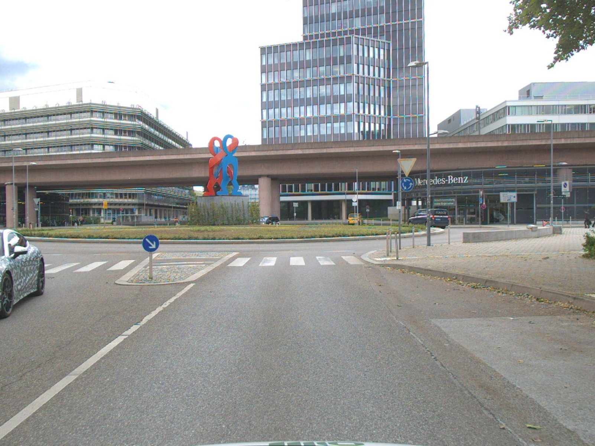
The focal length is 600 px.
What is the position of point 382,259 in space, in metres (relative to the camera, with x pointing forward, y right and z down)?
(21.18, 2.99, 1.22)

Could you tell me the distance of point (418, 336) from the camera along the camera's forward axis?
7.89 meters

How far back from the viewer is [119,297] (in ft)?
37.7

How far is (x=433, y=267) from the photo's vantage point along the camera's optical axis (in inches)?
625

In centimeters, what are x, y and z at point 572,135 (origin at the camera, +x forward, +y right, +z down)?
(8021, 3638, -1104)

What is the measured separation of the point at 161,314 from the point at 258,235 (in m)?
27.8

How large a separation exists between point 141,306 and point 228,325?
2.40 meters

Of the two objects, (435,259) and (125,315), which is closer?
(125,315)

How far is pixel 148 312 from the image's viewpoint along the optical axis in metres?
9.67

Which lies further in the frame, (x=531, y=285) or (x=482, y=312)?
(x=531, y=285)

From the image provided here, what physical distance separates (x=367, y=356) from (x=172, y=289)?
7050 mm

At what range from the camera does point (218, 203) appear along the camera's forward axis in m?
49.8

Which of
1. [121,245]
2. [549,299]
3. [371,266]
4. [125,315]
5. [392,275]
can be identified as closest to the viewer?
[125,315]

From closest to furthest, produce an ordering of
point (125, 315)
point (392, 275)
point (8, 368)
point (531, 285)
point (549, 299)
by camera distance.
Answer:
point (8, 368) → point (125, 315) → point (549, 299) → point (531, 285) → point (392, 275)

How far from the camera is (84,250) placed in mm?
29920

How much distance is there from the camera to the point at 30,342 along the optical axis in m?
7.51

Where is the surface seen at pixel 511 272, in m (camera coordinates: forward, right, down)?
(14.00, 4.96, 1.09)

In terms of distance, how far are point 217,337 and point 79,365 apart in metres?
1.96

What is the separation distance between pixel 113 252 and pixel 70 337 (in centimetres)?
2088

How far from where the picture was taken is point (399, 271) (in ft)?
55.3

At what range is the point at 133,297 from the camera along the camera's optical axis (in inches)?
452

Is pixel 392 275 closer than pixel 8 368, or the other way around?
pixel 8 368

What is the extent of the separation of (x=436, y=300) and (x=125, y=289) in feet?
21.5
